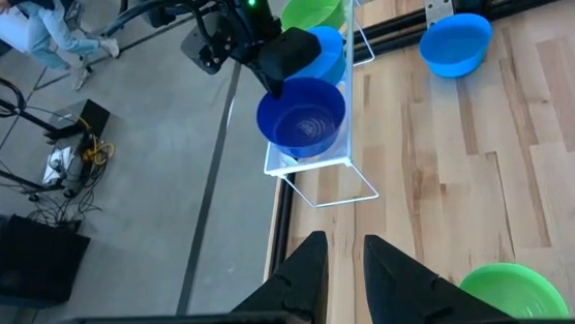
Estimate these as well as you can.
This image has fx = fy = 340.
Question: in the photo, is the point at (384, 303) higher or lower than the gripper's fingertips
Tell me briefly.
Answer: The point at (384, 303) is lower in the photo.

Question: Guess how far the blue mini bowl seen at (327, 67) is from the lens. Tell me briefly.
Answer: It's about 49.4 centimeters away.

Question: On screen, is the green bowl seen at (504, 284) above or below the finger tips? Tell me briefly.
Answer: In the camera image, the green bowl seen at (504, 284) is below the finger tips.

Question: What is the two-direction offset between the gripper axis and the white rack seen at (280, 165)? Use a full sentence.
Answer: Move the gripper 6.5 centimeters to the left and 7.8 centimeters down.

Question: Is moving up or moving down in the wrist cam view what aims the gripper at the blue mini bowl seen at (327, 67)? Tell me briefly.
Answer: Direction: up.

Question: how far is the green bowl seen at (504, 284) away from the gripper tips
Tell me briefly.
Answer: 40.4 centimeters in a straight line.

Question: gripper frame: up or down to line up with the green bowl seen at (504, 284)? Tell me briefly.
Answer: Shift down.

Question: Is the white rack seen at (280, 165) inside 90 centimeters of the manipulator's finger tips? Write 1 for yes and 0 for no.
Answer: 1

